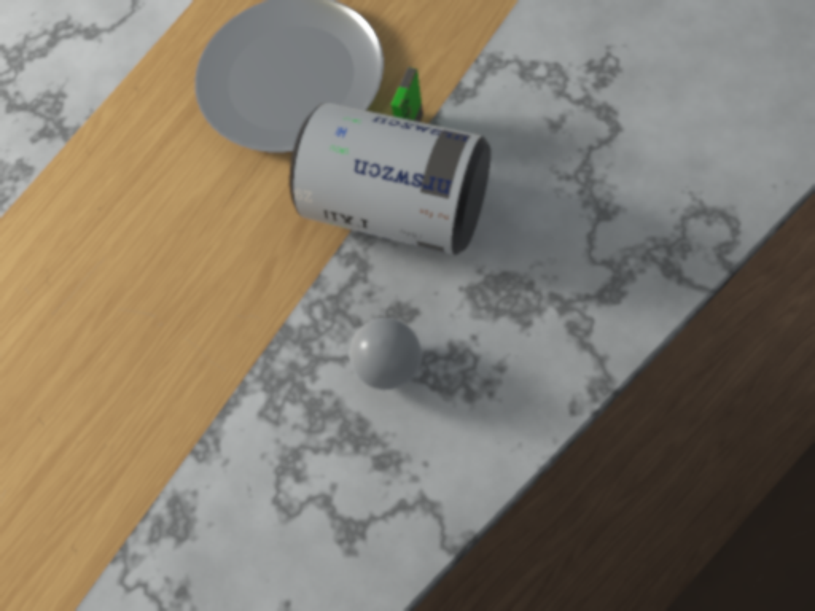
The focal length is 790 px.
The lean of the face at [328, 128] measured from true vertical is 84°.
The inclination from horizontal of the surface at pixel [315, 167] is 34°.
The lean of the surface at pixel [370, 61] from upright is 70°.
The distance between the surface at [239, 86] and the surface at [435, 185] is 21 cm.
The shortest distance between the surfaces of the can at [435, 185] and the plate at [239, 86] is 1 cm.
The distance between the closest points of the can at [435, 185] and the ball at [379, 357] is 5 cm.
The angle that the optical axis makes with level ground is 67°.
